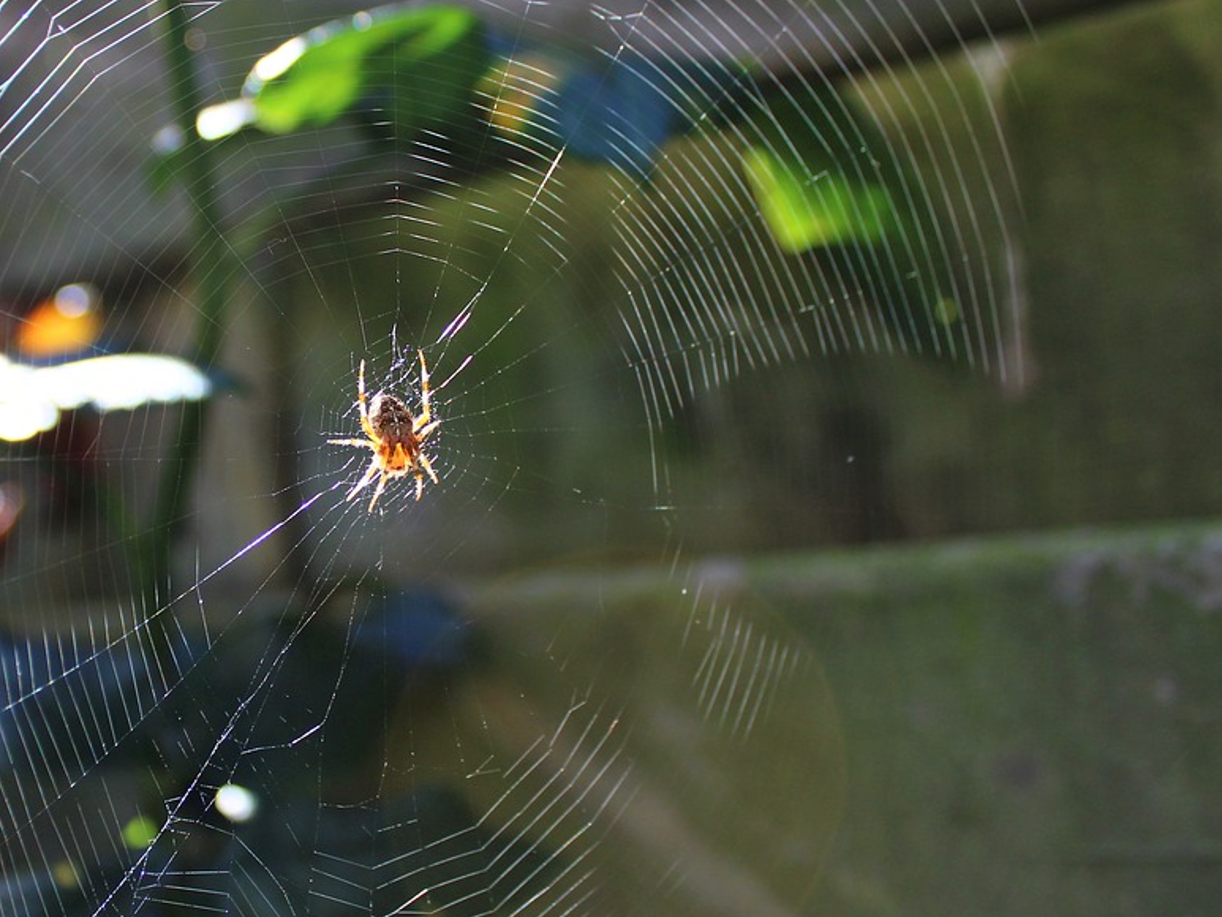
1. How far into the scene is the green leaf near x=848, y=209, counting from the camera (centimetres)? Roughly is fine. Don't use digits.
twenty-eight centimetres
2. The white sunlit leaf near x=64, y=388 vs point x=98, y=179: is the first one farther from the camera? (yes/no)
no
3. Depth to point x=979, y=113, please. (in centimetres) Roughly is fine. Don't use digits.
twenty-nine centimetres
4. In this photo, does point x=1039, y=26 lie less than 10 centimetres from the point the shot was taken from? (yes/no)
no
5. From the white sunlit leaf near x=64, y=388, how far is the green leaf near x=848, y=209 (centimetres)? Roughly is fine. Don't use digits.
twelve centimetres
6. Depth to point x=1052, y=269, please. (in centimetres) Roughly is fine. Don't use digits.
twenty-nine centimetres
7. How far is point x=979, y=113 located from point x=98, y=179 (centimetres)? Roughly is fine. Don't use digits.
seventeen centimetres
